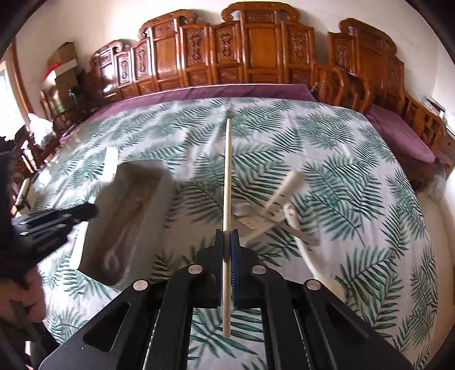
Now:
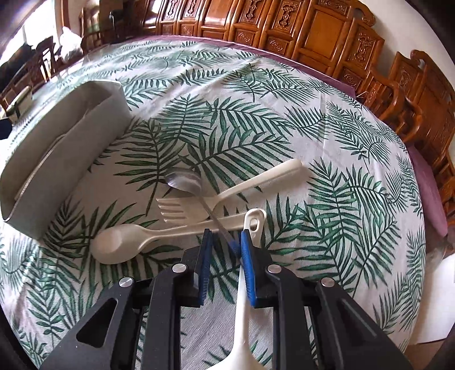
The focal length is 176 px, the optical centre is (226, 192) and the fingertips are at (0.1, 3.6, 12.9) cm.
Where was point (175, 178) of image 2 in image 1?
[235, 208]
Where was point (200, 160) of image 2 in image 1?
[242, 193]
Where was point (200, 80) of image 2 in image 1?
[204, 138]
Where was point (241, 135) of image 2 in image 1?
[256, 169]
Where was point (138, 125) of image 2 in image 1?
[185, 186]
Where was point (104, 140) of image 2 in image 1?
[168, 204]
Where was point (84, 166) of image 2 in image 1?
[160, 226]
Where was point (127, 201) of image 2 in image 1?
[212, 233]
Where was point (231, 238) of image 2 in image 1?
[283, 225]
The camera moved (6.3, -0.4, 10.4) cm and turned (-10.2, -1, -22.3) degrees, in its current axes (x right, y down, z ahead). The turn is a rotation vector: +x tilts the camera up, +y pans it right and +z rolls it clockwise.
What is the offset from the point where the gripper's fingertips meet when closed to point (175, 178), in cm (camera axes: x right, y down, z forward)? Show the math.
Same point in image 1: (235, 208)
Lens distortion: small
Corrected for the turn = (235, 208) rotated by (10.2, 1, 22.3) degrees = (237, 180)
Parallax in x = 237 - 175 = 62 px
Pixels from centre = 237 - 226 = 11 px
Depth = (focal length × move right - pixels from centre × move ahead) / parallax = (176 × 6.3 - 11 × 10.4) / 62 = (1108.8 - 114.4) / 62 = 994.4 / 62 = 16.0 cm
Right of the camera ≈ -4.9 cm
Down from the camera ≈ -1.3 cm
From the fingertips = (right, down, depth) - fingertips = (-4.9, -1.3, 16.0) - (0.1, 3.6, 12.9) = (-5.0, -4.9, 3.1) cm
Between the fingers? no
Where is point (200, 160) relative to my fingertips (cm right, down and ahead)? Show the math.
Same point in image 1: (242, 193)
Lens distortion: small
Corrected for the turn = (242, 193) rotated by (10.2, 1, 22.3) degrees = (250, 169)
Parallax in x = 250 - 200 = 50 px
Pixels from centre = 250 - 226 = 24 px
Depth = (focal length × move right - pixels from centre × move ahead) / parallax = (176 × 6.3 - 24 × 10.4) / 50 = (1108.8 - 249.6) / 50 = 859.2 / 50 = 17.2 cm
Right of the camera = (x - centre x) × depth / focal length = (200 - 226) × 17.2 / 176 = -2.5 cm
Down from the camera = (y - centre y) × depth / focal length = (160 - 192) × 17.2 / 176 = -3.1 cm
From the fingertips = (right, down, depth) - fingertips = (-2.5, -3.1, 17.2) - (0.1, 3.6, 12.9) = (-2.6, -6.7, 4.3) cm
Between the fingers? no
